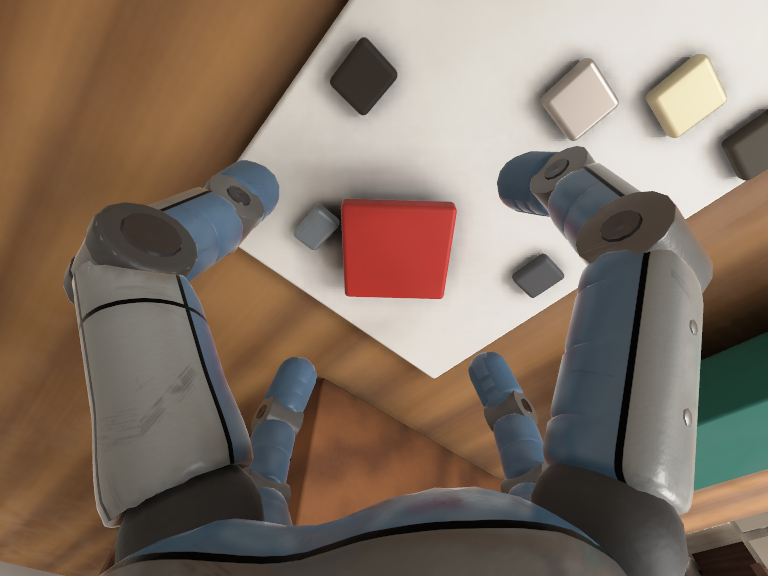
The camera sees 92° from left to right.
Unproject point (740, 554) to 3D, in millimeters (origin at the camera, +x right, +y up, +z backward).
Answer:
(2177, -1628, -2255)

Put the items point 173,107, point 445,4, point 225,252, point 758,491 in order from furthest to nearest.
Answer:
point 758,491
point 173,107
point 445,4
point 225,252

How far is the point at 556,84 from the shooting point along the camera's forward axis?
0.403 ft

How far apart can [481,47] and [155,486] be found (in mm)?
139

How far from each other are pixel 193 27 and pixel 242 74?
19 millimetres

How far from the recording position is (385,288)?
160 mm

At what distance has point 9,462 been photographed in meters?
0.294

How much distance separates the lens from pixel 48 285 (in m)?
0.188

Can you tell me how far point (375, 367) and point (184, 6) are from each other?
18.3 cm

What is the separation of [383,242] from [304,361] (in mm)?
56

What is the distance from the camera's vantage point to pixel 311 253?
166mm

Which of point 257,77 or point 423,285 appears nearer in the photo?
point 257,77

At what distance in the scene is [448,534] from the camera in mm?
29

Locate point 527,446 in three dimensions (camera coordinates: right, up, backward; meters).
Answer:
(0.045, -0.050, -0.117)

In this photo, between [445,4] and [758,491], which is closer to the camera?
[445,4]

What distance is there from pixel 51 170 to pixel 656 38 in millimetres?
229

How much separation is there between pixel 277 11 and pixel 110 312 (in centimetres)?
11.7

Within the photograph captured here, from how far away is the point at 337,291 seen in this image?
0.585ft

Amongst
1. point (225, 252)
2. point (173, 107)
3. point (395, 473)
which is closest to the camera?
point (225, 252)

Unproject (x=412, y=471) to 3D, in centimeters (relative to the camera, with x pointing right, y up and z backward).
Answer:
(1.8, -11.5, -23.2)

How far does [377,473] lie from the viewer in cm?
21.1

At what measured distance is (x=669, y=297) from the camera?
4.9cm

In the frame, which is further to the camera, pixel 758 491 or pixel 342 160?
pixel 758 491
